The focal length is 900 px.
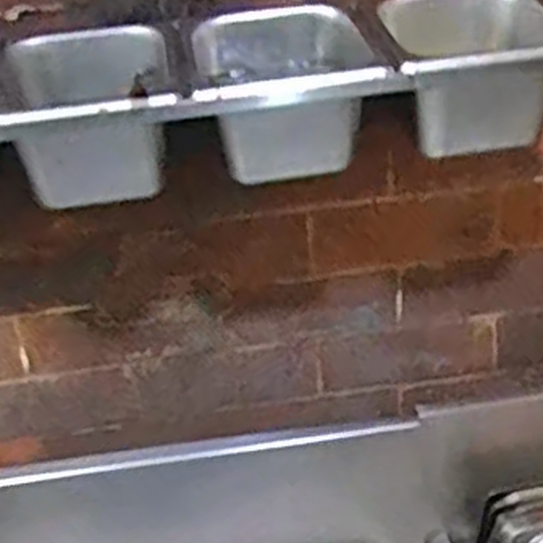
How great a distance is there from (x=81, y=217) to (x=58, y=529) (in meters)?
0.368

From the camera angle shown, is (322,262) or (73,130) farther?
(322,262)

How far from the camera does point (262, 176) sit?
755 mm

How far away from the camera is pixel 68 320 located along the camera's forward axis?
0.983m

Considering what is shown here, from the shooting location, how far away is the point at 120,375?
3.333ft

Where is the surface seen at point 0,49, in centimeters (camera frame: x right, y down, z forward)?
(-23.2, -19.0, 78.2)

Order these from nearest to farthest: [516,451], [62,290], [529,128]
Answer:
[529,128] → [62,290] → [516,451]

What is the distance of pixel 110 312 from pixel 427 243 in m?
0.357

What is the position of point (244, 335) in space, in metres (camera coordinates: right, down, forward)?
(-0.030, 0.073, 1.014)

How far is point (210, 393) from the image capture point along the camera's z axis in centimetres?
103.3

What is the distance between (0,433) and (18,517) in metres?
0.096

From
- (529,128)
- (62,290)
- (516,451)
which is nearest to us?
(529,128)

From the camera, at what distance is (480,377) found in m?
1.077

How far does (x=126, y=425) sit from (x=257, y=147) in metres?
0.452

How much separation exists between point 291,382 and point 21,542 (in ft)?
1.189

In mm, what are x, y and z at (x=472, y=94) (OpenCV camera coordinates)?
(158, -138, 710)

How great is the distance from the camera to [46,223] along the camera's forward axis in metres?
0.910

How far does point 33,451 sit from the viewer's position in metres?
1.023

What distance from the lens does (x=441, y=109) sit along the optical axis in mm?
708

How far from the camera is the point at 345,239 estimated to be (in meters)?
0.981

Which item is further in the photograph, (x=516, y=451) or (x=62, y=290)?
(x=516, y=451)

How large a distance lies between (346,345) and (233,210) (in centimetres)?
21.1
